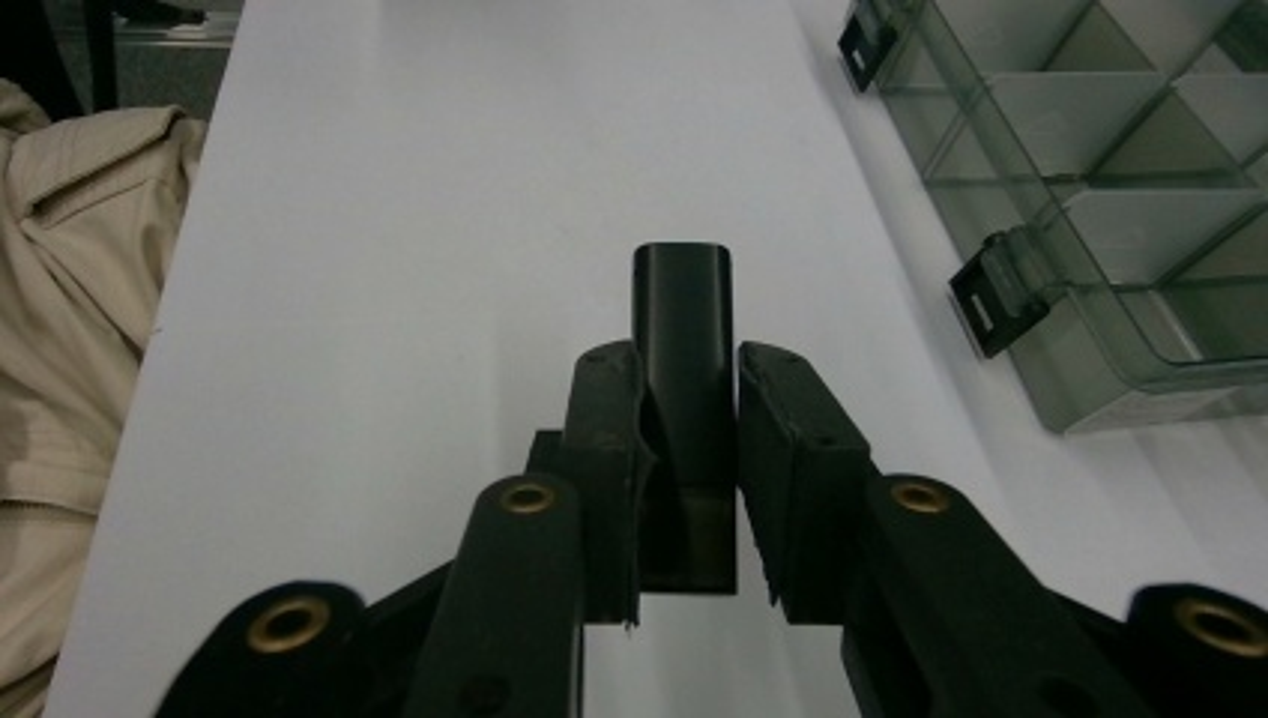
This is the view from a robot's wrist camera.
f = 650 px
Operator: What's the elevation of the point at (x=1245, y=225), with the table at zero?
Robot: Approx. 35 millimetres.
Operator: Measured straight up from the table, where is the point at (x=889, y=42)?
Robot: Approx. 25 millimetres.
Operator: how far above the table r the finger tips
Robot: Approx. 55 millimetres.
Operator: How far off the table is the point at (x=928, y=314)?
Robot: Approx. 0 millimetres.
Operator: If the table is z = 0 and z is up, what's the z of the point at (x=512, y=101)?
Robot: Approx. 0 millimetres.
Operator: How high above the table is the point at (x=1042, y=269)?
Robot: Approx. 33 millimetres.
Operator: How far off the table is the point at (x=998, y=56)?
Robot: Approx. 18 millimetres.
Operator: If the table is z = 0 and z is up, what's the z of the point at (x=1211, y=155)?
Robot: Approx. 39 millimetres.
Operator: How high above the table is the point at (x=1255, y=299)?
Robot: Approx. 24 millimetres.
